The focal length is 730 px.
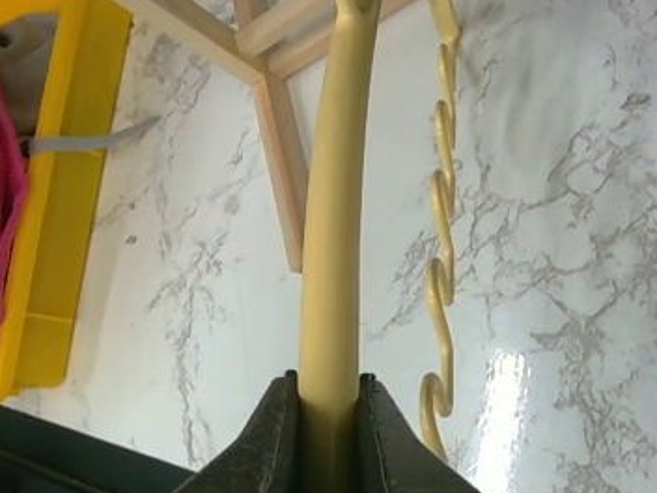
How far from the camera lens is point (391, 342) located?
15.23 inches

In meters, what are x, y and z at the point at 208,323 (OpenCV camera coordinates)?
(-0.076, 0.049, 0.462)

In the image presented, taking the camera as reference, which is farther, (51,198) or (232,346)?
(51,198)

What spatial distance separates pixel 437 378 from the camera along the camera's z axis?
1.179ft

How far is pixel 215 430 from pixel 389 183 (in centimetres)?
18.2

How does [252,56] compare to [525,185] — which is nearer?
[525,185]

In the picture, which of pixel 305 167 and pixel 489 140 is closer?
pixel 489 140

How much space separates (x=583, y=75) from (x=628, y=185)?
0.062 meters

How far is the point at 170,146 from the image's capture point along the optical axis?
0.518 m

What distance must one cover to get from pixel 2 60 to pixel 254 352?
0.286 meters

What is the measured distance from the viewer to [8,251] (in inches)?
18.50

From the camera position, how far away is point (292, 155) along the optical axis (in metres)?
0.434

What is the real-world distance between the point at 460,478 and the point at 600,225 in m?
0.275

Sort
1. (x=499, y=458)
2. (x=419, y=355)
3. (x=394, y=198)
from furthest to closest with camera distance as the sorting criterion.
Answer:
1. (x=394, y=198)
2. (x=419, y=355)
3. (x=499, y=458)

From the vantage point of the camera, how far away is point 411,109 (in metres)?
0.413

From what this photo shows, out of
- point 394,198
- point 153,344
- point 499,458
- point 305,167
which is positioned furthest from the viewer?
point 153,344

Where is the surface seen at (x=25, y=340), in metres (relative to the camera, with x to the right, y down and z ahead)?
(-0.204, 0.064, 0.490)

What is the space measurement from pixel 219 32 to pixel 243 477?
365 millimetres

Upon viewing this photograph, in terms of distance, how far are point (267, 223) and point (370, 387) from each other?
0.322 meters

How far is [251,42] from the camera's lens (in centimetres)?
42.8

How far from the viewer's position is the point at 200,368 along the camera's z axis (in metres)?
0.458

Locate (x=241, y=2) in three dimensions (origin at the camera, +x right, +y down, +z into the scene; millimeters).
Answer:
(-55, -155, 476)

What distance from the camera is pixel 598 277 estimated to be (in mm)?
335
